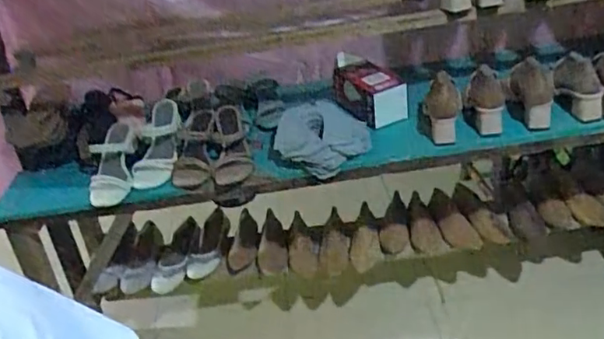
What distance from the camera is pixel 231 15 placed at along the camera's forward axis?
157.2 cm

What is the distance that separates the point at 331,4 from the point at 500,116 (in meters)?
0.677

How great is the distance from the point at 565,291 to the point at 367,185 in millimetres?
698

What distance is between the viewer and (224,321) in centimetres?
193.8

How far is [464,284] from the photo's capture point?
1952mm

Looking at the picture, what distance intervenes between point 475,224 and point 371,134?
51.3 centimetres

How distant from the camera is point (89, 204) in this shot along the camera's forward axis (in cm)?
140.1

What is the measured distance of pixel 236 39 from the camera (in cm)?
153.8

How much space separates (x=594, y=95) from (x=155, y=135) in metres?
1.041

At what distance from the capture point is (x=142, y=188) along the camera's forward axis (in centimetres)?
135.9

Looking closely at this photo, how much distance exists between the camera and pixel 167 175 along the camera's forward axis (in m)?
1.380

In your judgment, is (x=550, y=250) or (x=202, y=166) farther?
(x=550, y=250)

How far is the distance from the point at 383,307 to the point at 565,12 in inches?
41.50

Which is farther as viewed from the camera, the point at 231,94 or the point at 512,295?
the point at 512,295

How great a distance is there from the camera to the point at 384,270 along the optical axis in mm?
2019

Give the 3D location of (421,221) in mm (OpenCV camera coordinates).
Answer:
(343, 149, 1679)

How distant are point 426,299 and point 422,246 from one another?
375mm

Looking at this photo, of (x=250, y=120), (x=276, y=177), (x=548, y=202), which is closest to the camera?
(x=276, y=177)

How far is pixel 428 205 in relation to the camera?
184.4cm

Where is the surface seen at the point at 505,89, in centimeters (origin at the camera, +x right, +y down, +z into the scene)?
(51.4, -20.3, 147.7)

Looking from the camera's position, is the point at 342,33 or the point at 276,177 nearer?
the point at 276,177

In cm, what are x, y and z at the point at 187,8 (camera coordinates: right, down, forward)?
(-31.2, -43.8, 158.7)

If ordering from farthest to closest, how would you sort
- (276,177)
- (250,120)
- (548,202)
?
(548,202), (250,120), (276,177)
